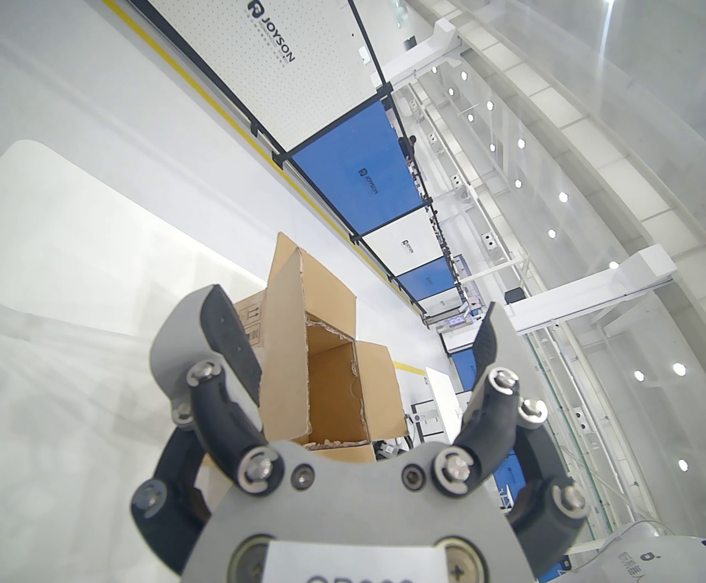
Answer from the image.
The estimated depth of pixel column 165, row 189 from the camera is 1.23 meters.
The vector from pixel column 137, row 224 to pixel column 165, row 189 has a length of 1.05 meters.
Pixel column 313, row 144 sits 2.37 meters from the camera.
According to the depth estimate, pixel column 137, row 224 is 0.43 meters from the camera.
